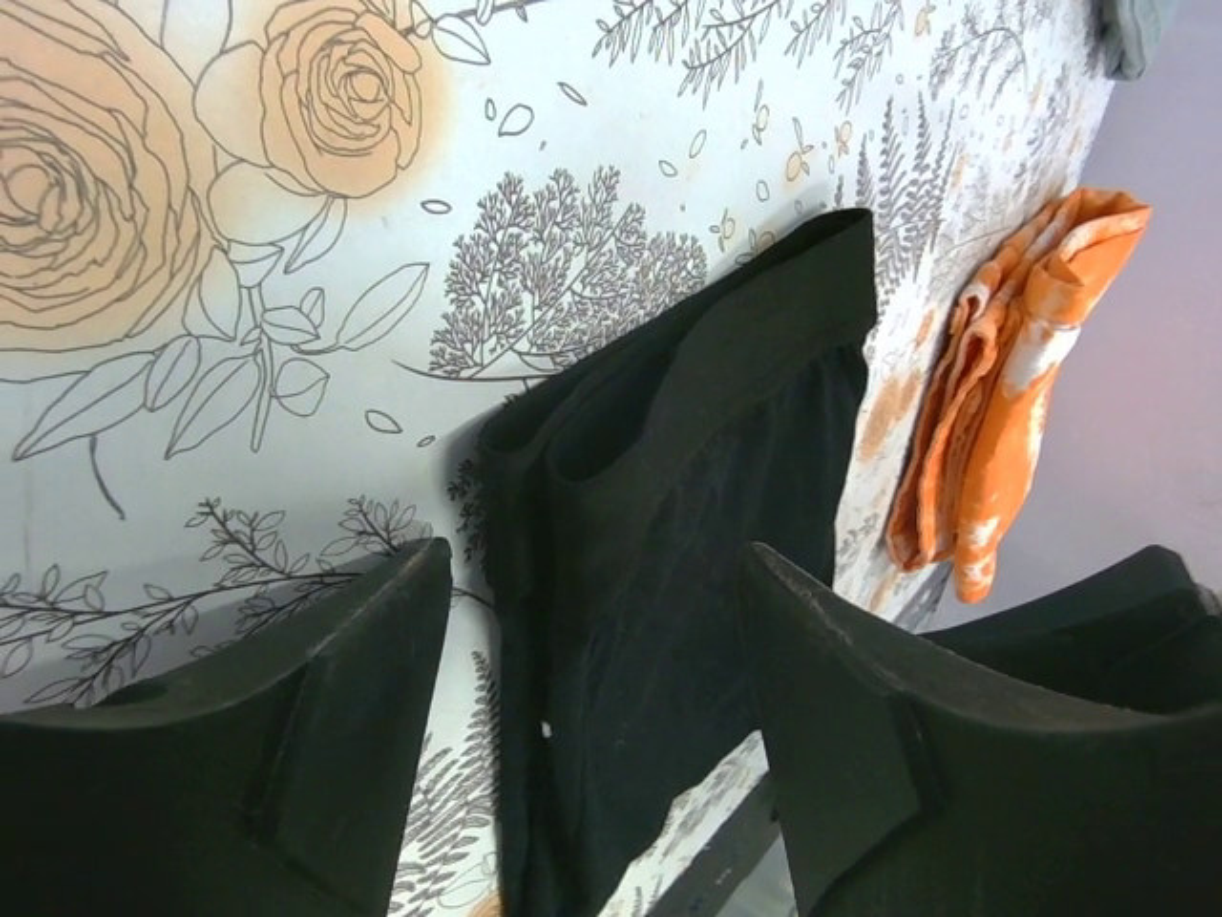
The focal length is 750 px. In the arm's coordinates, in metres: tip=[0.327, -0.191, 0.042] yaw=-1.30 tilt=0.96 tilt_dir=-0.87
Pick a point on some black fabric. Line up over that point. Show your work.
Black fabric: at (697, 440)
Where the gripper would land: (589, 556)
Offset right in the picture ≈ 0.059 m
Offset up in the picture ≈ -0.003 m
Picture right, in the arm's axes = (cos(yaw), sin(yaw)) = (cos(-1.30), sin(-1.30)) = (0.267, -0.964)
Picture up, in the arm's axes = (-sin(yaw), cos(yaw)) = (0.964, 0.267)
Move = offset right × picture right + offset up × picture up = 0.059 × (0.267, -0.964) + (-0.003) × (0.964, 0.267) = (0.013, -0.058) m
Goal = tip + move = (0.327, -0.191) + (0.013, -0.058) = (0.340, -0.249) m
Distance to move = √(0.013² + (-0.058)²) = 0.059 m
Lined up already (within 0.02 m)? 0.059 ≥ 0.02, so no
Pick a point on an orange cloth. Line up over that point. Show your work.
Orange cloth: at (1020, 314)
Where the gripper would land: (589, 556)
Offset right in the picture ≈ 0.370 m
Offset up in the picture ≈ -0.047 m (measured in the arm's xy plane; from this camera angle, the point appears above the landing spot)
Picture right, in the arm's axes = (cos(yaw), sin(yaw)) = (cos(-1.30), sin(-1.30)) = (0.267, -0.964)
Picture up, in the arm's axes = (-sin(yaw), cos(yaw)) = (0.964, 0.267)
Move = offset right × picture right + offset up × picture up = 0.370 × (0.267, -0.964) + (-0.047) × (0.964, 0.267) = (0.053, -0.369) m
Goal = tip + move = (0.327, -0.191) + (0.053, -0.369) = (0.380, -0.560) m
Distance to move = √(0.053² + (-0.369)²) = 0.373 m
Lined up already (within 0.02 m)? 0.373 ≥ 0.02, so no
